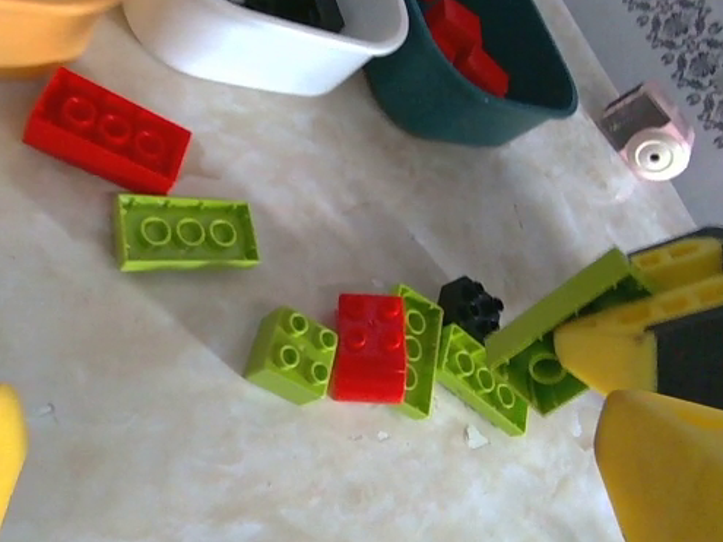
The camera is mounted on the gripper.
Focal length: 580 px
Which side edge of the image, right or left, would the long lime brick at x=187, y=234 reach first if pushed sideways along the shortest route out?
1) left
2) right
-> 1
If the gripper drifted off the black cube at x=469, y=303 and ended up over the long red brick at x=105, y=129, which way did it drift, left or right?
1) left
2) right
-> 1
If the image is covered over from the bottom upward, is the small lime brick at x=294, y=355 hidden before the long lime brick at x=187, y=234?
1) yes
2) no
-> 1
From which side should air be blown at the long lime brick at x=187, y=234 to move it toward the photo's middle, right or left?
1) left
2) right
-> 1
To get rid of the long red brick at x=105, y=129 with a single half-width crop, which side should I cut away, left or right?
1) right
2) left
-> 2
